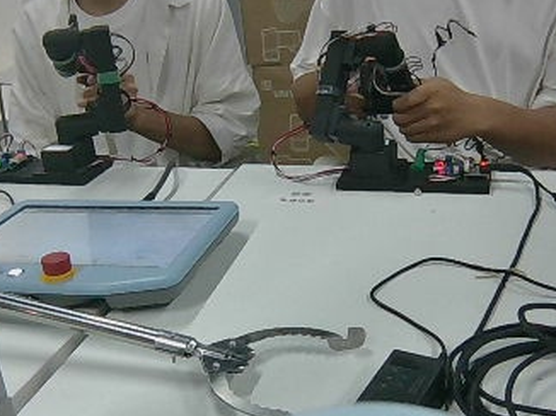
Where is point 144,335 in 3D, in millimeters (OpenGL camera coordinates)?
(-117, -111, -691)

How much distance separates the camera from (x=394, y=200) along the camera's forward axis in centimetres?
99.8

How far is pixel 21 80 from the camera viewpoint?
154.7 centimetres

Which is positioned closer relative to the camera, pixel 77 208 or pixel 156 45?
pixel 77 208

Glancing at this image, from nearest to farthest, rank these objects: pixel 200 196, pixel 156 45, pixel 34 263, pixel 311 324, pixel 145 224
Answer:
pixel 311 324 → pixel 34 263 → pixel 145 224 → pixel 200 196 → pixel 156 45

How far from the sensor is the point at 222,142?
149.4cm

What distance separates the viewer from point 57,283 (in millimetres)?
779

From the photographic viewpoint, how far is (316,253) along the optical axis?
87.7cm

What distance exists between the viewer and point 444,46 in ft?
4.43

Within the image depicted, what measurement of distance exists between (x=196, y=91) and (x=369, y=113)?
480 mm

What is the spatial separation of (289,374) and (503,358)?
18.0 cm

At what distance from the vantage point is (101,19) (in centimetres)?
145.5

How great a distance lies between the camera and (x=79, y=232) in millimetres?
903

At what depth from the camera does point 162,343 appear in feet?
2.24

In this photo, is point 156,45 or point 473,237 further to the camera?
point 156,45

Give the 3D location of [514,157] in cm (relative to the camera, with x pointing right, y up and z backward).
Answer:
(38.1, 8.1, -127.4)

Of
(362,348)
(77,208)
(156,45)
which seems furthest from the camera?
(156,45)

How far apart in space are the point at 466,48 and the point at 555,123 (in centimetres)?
19.5

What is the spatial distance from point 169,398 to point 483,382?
0.838 ft

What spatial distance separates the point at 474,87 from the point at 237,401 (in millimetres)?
886

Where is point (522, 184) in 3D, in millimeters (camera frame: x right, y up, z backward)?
(313, 29, -1008)

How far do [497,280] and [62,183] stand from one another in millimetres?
643

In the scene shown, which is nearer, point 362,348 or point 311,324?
point 362,348
